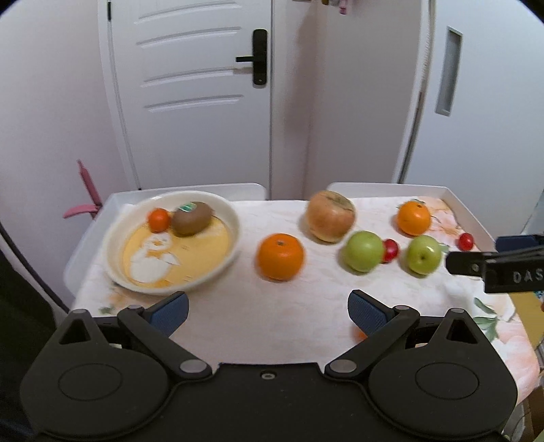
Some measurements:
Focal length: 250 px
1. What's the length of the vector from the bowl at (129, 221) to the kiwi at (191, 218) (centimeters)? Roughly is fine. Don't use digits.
eleven centimetres
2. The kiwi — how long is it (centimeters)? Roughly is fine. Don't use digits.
six centimetres
